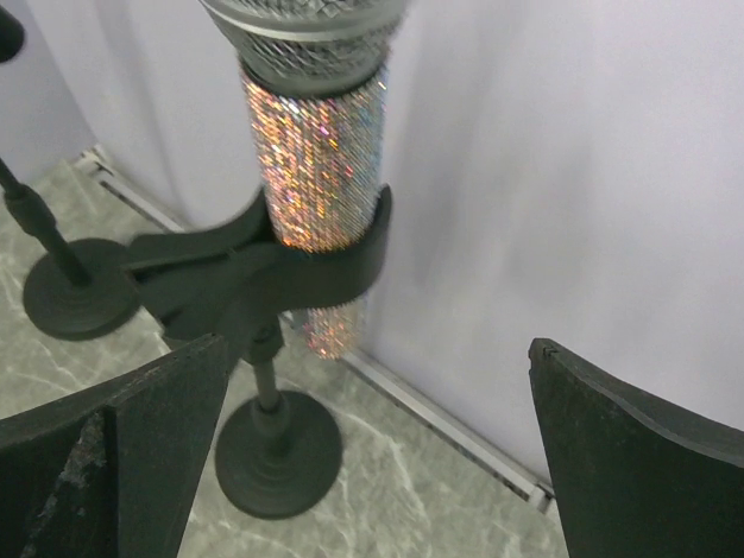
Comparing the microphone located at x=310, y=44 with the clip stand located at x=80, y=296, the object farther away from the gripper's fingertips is the clip stand.
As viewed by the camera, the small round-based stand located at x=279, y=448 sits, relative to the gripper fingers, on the left.
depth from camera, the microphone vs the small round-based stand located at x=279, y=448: closer
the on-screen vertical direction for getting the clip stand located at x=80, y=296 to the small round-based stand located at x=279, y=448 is down
